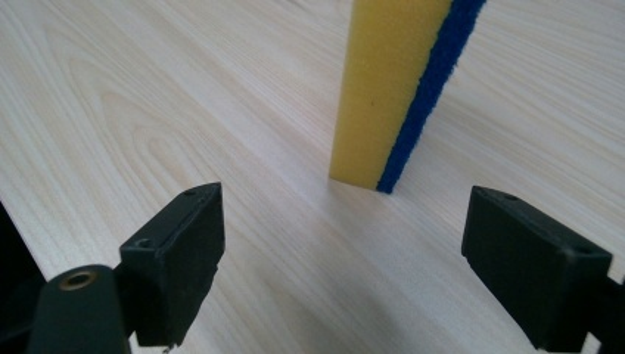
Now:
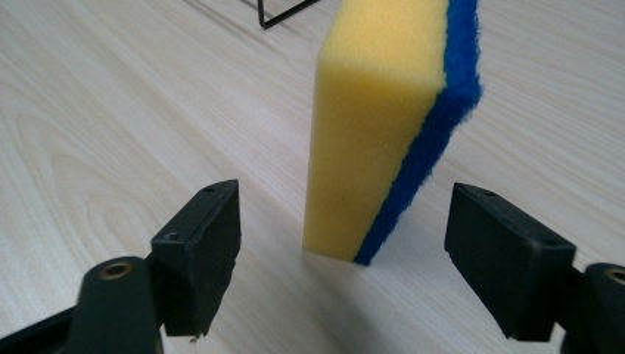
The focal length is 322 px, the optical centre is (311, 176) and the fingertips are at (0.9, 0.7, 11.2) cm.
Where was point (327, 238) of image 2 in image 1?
[352, 167]
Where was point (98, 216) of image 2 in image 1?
[142, 144]
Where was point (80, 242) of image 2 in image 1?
[128, 165]
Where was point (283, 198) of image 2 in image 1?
[311, 134]
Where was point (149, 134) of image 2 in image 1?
[187, 77]
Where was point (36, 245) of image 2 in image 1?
[90, 167]
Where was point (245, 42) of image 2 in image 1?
[276, 0]
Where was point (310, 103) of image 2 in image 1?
[337, 55]
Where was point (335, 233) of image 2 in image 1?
[359, 162]
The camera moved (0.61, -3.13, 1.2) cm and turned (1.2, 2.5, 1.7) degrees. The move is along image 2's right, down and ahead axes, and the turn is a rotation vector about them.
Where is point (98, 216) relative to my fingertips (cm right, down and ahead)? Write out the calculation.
In image 1: (142, 144)
Lens distortion: small
Without the rotation = (142, 144) rotated by (-1.2, -2.5, -1.7) degrees = (123, 155)
Disparity in y = 155 − 216 = -61 px
Pixels from centre = 155 − 176 = -21 px
Depth = (focal length × move down − pixels from centre × move ahead) / disparity = (322 × (-3.13) − (-21) × 1.2) / (-61) = (-1007.86 − (-25.2)) / (-61) = -982.66 / (-61) = 16.1 cm
Right of the camera ≈ -10.8 cm
Down from the camera ≈ 2.0 cm
From the fingertips = (right, down, depth) − fingertips = (-10.8, 2.0, 16.1) − (0.9, 0.7, 11.2) = (-11.7, 1.3, 4.9) cm
Between the fingers? no
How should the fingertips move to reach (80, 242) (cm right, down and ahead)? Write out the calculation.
In image 1: (128, 165)
Lens distortion: small
Without the rotation = (128, 165) rotated by (-1.2, -2.5, -1.7) degrees = (109, 177)
Disparity in y = 177 − 242 = -65 px
Pixels from centre = 177 − 176 = 1 px
Depth = (focal length × move down − pixels from centre × move ahead) / disparity = (322 × (-3.13) − 1 × 1.2) / (-65) = (-1007.86 − 1.2) / (-65) = -1009.06 / (-65) = 15.5 cm
Right of the camera ≈ -11.3 cm
Down from the camera ≈ 3.2 cm
From the fingertips = (right, down, depth) − fingertips = (-11.3, 3.2, 15.5) − (0.9, 0.7, 11.2) = (-12.2, 2.5, 4.3) cm
Between the fingers? no
